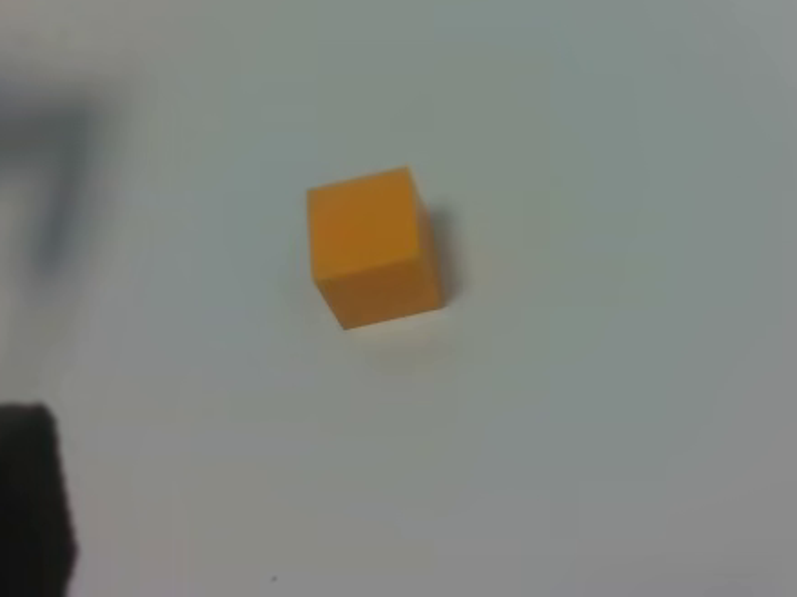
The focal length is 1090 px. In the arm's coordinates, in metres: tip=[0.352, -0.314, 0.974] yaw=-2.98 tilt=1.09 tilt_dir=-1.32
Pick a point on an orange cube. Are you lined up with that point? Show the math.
Orange cube: pixel (371, 247)
Going straight down, the gripper lands: below the image
Offset right in the image ≈ -0.059 m
Offset up in the image ≈ 0.169 m
Image right, in the arm's axes = (cos(yaw), sin(yaw)) = (cos(-2.98), sin(-2.98)) = (-0.987, -0.161)
Image up, in the arm's axes = (-sin(yaw), cos(yaw)) = (0.161, -0.987)
Move = offset right * image right + offset up * image up = -0.059 * (-0.987, -0.161) + 0.169 * (0.161, -0.987) = (0.085, -0.157) m
Target = tip + move = (0.352, -0.314) + (0.085, -0.157) = (0.437, -0.471) m
Distance to move = sqrt(0.085^2 + (-0.157)^2) = 0.179 m
Lined up (within 0.02 m)? 0.179 >= 0.02, so no
